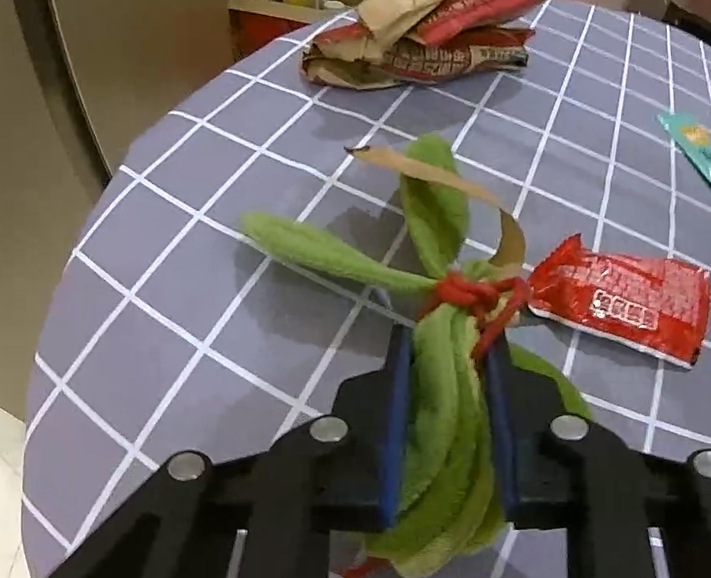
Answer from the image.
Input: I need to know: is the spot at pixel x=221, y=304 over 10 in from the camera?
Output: No.
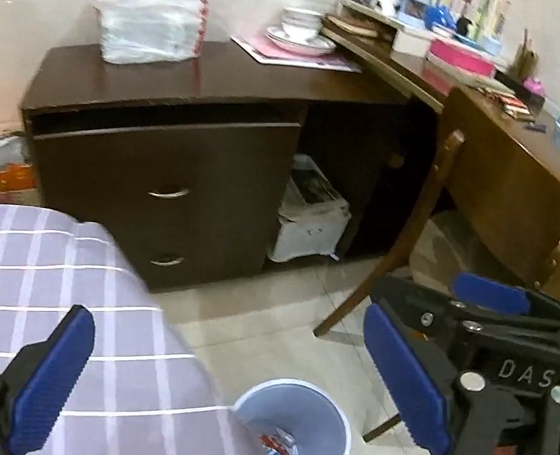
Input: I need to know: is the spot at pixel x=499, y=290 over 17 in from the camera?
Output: No.
